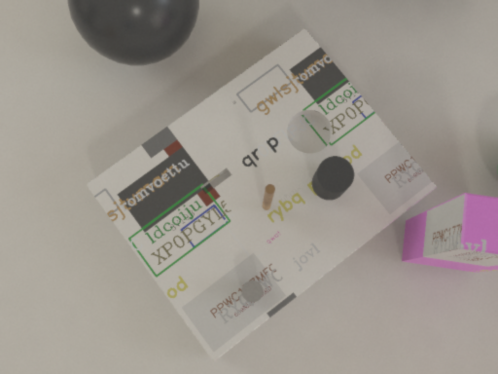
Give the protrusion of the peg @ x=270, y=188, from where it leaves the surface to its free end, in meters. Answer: About 0.047 m.
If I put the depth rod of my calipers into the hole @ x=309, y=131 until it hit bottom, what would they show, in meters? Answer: About 0.007 m.
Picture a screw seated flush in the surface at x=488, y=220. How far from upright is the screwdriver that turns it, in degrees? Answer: About 0 degrees.
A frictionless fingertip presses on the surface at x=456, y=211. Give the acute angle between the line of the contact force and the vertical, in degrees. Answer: About 90 degrees.
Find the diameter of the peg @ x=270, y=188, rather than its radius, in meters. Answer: About 0.004 m.
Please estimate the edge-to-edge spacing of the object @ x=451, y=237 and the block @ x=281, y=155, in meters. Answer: About 0.005 m.
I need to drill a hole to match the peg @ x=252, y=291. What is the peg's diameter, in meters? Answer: About 0.010 m.
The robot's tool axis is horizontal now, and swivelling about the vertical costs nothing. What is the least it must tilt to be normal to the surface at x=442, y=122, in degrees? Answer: About 90 degrees.
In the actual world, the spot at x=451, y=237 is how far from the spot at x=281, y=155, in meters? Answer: About 0.094 m.
